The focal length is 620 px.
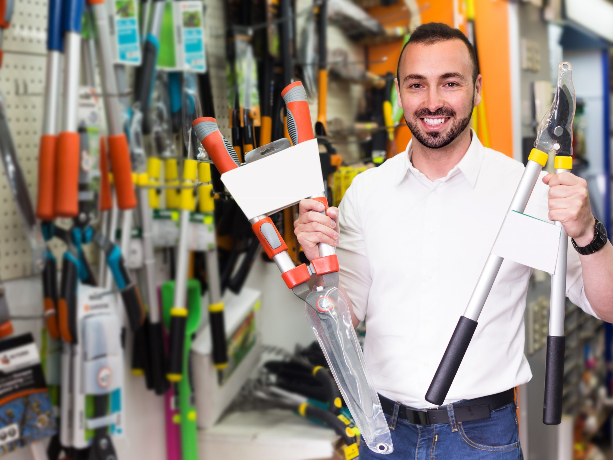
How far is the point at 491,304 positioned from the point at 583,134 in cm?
298

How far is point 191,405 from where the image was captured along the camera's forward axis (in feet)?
6.21

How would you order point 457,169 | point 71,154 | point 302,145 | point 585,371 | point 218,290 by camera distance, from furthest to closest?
point 585,371
point 218,290
point 71,154
point 457,169
point 302,145

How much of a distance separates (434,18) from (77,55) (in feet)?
2.93

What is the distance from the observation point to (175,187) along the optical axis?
5.69 ft

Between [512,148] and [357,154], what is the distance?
32 centimetres

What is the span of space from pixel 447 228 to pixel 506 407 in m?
0.35

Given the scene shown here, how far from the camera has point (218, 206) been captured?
1.15 m

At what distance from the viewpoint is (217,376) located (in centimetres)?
191

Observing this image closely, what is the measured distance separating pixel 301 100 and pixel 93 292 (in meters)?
0.85

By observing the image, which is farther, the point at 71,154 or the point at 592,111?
the point at 592,111

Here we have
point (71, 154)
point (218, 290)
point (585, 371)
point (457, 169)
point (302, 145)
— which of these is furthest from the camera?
point (585, 371)

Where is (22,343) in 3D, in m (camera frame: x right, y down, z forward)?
(-0.65, 0.26, 1.42)

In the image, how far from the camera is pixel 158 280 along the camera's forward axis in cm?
193

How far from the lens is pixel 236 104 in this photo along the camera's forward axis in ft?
3.65

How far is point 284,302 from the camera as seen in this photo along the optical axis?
2.09 m

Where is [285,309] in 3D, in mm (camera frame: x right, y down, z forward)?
(-72, 266, 2091)

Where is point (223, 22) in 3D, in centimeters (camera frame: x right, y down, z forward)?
(-26, -64, 193)

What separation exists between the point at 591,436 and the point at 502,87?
3.07 m

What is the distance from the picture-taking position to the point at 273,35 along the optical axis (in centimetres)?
190

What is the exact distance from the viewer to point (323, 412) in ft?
5.71

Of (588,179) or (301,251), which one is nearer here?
(301,251)
